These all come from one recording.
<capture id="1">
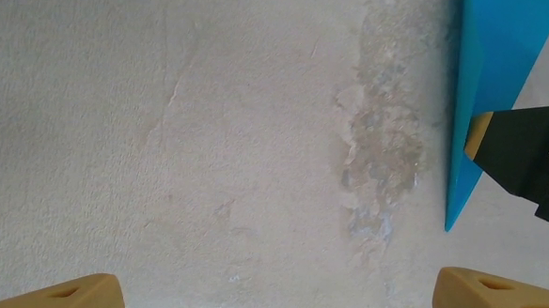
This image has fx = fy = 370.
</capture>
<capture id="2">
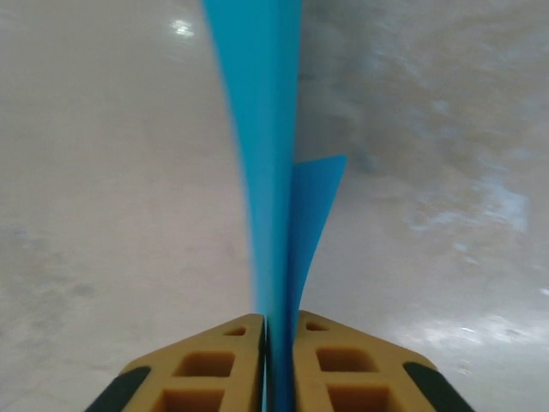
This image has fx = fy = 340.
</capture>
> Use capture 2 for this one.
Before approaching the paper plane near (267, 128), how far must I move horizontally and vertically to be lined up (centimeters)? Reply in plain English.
Aiming the tool tip at the paper plane near (267, 128) without moving forward requires 0.3 centimetres left and 3.4 centimetres up.
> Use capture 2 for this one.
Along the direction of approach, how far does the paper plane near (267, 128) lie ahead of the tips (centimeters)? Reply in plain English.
For the fingertips to be even with the paper plane near (267, 128), the arm must advance 8.9 centimetres.
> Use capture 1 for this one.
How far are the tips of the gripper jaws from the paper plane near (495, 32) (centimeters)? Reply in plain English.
Straight-line range from the fingertips to the paper plane near (495, 32): 27.8 centimetres.
